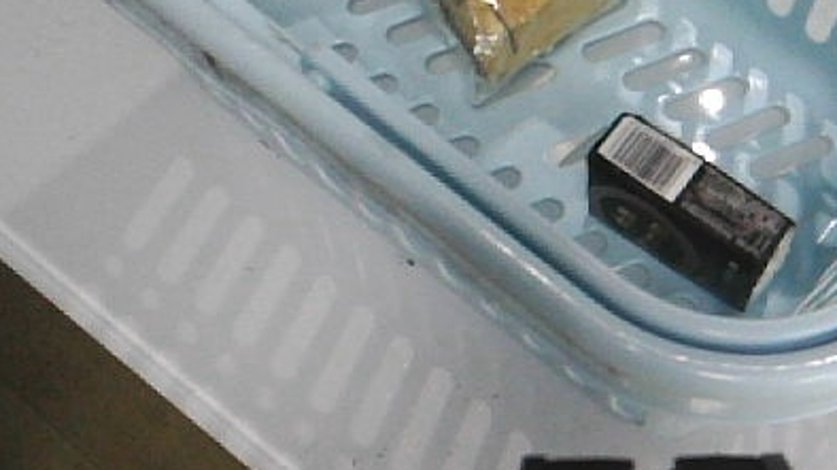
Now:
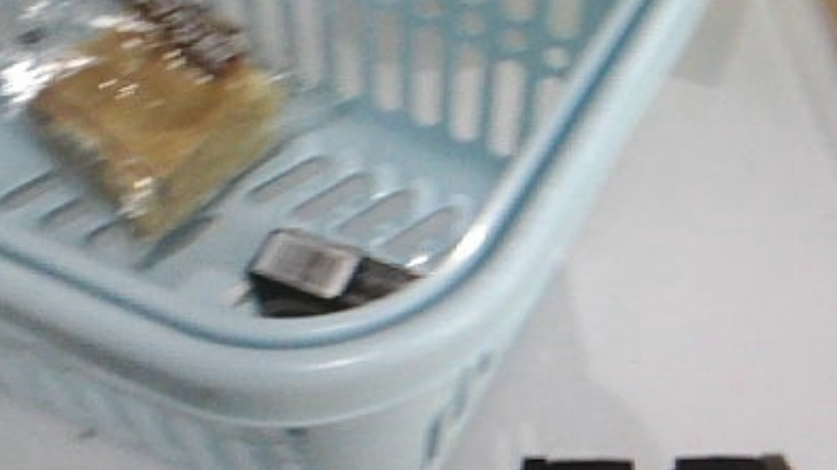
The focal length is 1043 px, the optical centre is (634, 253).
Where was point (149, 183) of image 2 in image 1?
[500, 29]
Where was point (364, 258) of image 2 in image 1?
[703, 160]
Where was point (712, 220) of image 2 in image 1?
out of view
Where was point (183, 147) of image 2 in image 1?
out of view
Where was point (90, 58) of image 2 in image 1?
out of view
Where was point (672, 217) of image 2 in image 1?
out of view
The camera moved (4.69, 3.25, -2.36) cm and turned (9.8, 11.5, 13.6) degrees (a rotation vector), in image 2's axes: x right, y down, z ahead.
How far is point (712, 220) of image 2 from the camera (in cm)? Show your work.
Match in image 1: out of view, so can't triangulate
Depth by eye ≈ 49.1 cm
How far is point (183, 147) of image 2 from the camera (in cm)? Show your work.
Match in image 1: out of view, so can't triangulate
Depth by eye ≈ 41.6 cm
